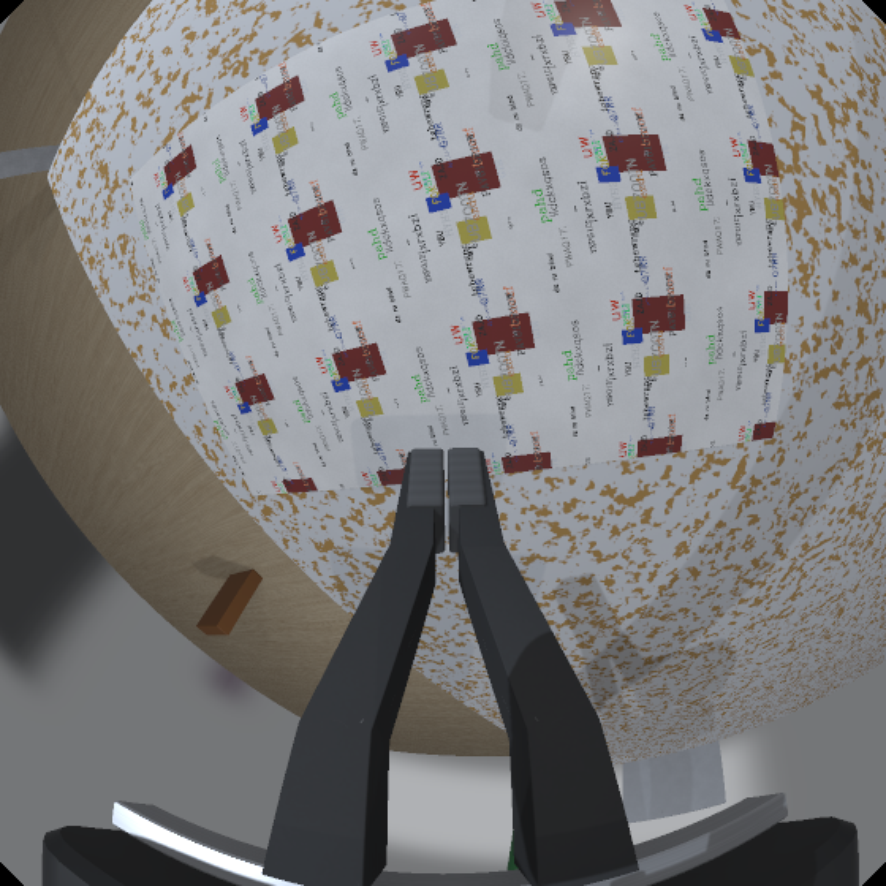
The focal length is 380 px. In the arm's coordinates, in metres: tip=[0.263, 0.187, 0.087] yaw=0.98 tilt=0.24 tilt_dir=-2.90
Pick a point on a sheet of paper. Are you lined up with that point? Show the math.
Sheet of paper: at (480, 244)
Where the gripper would land: (473, 379)
Error right in the image: about 0.002 m
Error up in the image: about 0.055 m
Image right, in the arm's axes = (cos(yaw), sin(yaw)) = (cos(0.98), sin(0.98)) = (0.557, 0.830)
Image up, in the arm's axes = (-sin(yaw), cos(yaw)) = (-0.830, 0.557)
Move = error right * image right + error up * image up = 0.002 * (0.557, 0.830) + 0.055 * (-0.830, 0.557) = (-0.045, 0.032) m
Goal = tip + move = (0.263, 0.187) + (-0.045, 0.032) = (0.218, 0.219) m
Distance to move = sqrt((-0.045)^2 + 0.032^2) = 0.055 m
Lined up (within 0.02 m)? 0.055 >= 0.02, so no
